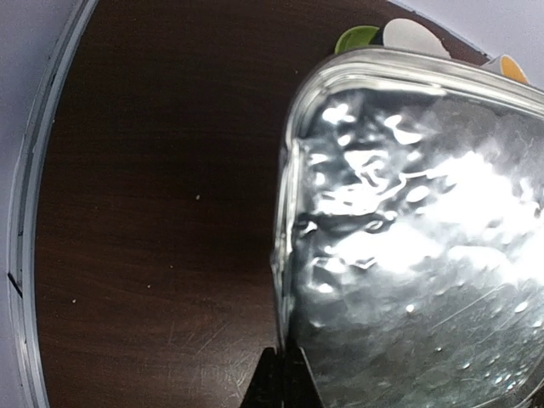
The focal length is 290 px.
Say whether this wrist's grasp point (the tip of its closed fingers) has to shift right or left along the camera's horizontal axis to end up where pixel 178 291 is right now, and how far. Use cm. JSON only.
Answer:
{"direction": "left", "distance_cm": 8.5}

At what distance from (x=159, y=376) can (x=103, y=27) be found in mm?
347

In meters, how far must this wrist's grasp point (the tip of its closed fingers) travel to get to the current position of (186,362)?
0.168

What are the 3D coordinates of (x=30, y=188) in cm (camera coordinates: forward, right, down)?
(18.8, -22.3, -2.2)

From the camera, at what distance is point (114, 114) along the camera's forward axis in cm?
21.7

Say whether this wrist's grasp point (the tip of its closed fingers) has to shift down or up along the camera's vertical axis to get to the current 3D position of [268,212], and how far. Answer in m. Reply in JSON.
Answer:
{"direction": "up", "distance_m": 0.053}

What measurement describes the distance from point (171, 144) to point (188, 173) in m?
0.030

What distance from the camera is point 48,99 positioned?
0.198 meters

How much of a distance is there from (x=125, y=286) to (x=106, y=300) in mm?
22

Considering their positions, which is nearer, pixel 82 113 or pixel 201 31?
pixel 82 113

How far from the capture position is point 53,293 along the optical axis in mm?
189

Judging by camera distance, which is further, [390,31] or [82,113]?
[390,31]

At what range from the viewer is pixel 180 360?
0.216 meters

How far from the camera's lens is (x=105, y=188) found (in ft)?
0.693

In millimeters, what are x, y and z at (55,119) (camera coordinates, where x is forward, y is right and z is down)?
(200, -207, -86)

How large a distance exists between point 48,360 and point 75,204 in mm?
150

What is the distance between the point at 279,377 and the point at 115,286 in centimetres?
19.1

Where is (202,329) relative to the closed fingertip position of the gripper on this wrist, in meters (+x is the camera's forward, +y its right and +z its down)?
(0.132, -0.066, 0.047)

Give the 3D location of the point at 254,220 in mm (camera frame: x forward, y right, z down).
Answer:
(246, -21, 7)

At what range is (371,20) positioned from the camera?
31.5 centimetres

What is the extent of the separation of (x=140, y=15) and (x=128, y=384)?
1.191 feet

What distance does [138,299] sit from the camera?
0.695ft

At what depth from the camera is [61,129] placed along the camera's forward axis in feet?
0.661

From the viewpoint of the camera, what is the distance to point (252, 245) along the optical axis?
244 mm

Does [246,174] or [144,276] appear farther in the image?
[246,174]
